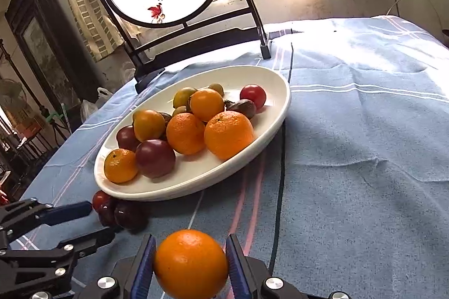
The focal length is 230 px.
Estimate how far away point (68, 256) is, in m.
0.153
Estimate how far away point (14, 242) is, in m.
0.308
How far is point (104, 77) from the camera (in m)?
1.545
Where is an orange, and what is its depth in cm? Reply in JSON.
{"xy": [191, 265], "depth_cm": 10.0}
